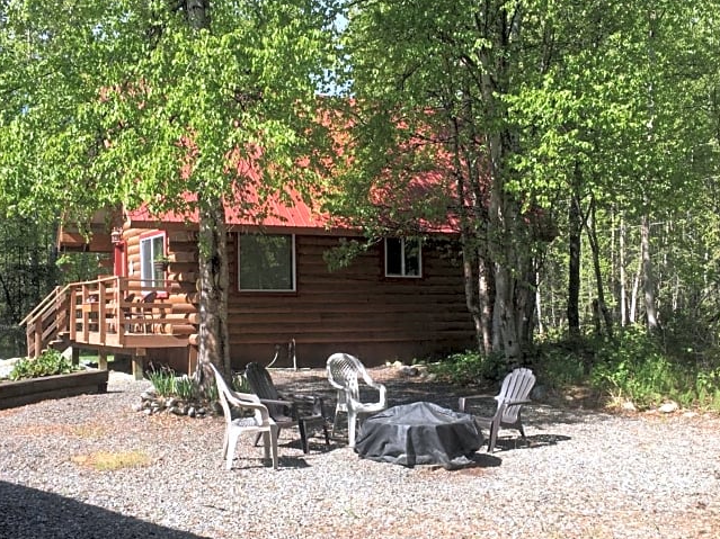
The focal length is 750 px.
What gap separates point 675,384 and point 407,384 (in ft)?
15.1

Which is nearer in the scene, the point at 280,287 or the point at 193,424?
the point at 193,424

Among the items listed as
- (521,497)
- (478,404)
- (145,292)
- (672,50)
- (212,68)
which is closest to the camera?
(521,497)

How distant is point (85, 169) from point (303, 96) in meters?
2.66

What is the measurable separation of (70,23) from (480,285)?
27.6ft

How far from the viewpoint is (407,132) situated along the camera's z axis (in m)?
13.1

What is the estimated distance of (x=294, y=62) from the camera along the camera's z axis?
8087mm

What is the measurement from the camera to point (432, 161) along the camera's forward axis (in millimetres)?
14002

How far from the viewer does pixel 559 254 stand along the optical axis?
20.8 m

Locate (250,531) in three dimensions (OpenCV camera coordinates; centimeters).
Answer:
(-78, 187, 521)

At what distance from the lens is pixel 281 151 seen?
7.89 metres

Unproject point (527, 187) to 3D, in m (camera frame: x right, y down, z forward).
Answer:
(2.45, -1.20, 11.00)

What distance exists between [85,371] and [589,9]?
9.83 meters

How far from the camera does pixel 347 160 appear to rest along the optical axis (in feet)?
43.4

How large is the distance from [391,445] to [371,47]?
7.66 m

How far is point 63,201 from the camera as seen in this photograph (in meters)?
8.77

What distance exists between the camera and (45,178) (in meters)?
8.37

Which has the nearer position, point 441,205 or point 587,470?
point 587,470

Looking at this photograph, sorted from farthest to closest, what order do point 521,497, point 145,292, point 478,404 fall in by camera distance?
point 145,292 > point 478,404 > point 521,497

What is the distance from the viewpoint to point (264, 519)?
5494 millimetres

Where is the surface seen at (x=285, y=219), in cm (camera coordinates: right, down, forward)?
(-147, -97, 1480)

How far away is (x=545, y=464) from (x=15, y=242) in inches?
925

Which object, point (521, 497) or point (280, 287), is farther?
point (280, 287)
